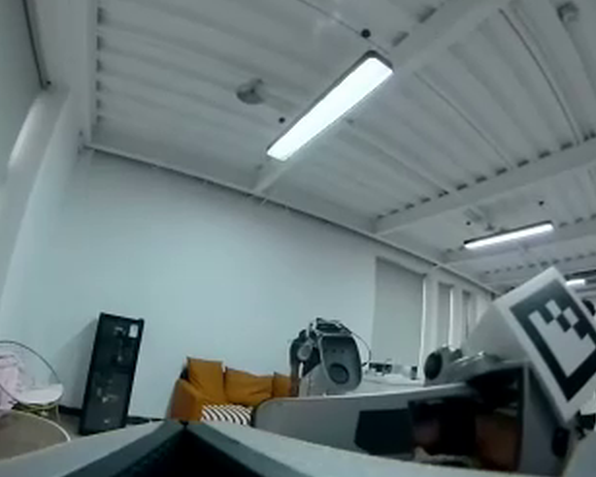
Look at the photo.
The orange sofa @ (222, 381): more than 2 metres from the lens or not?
Yes.

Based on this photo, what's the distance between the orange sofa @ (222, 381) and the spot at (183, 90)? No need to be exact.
~277 centimetres.

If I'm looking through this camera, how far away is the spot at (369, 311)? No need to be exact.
~439 centimetres.

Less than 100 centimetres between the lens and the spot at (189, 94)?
No.

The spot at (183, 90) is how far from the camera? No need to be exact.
~229 centimetres.

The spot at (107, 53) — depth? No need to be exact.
~180 centimetres.

